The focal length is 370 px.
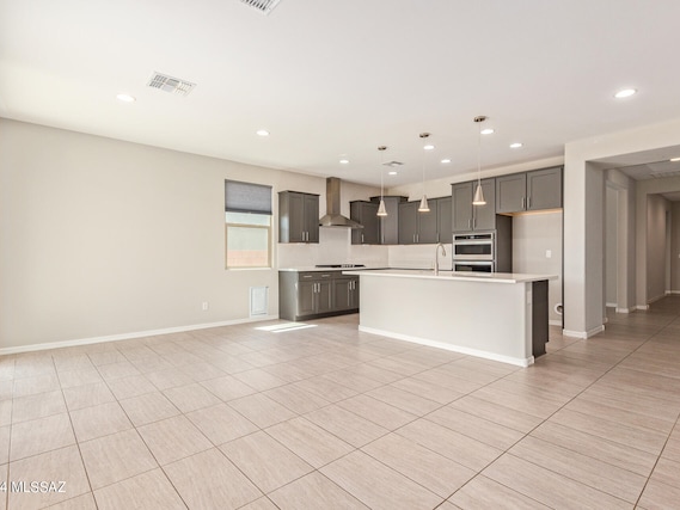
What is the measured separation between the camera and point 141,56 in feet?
10.1

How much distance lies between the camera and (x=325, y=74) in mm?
3339

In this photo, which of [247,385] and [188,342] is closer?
[247,385]

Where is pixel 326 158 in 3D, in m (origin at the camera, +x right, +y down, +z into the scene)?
(-0.22, -1.65, 6.30)

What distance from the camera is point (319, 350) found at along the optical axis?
15.6ft

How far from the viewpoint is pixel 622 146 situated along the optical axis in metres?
4.83

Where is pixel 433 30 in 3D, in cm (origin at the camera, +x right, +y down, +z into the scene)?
(67, -162, 265)

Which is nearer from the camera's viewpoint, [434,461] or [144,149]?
[434,461]

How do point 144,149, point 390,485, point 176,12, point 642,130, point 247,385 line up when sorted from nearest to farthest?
point 390,485
point 176,12
point 247,385
point 642,130
point 144,149

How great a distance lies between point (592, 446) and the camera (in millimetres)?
2344

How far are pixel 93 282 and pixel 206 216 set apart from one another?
1.87 metres

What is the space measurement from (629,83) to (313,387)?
409cm

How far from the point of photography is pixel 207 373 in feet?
12.7

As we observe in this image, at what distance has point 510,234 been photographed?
22.6ft

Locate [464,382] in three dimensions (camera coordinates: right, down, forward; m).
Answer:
(1.20, 1.23, 3.53)

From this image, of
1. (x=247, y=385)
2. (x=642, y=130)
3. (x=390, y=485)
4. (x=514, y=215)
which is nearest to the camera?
(x=390, y=485)

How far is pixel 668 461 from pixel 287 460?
228 cm

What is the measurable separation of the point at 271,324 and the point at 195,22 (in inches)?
193

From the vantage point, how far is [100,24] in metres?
2.64

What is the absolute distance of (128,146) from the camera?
18.0 feet

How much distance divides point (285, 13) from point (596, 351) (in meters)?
5.00

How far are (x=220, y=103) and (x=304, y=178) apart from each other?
364 cm

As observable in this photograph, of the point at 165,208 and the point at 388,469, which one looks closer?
the point at 388,469
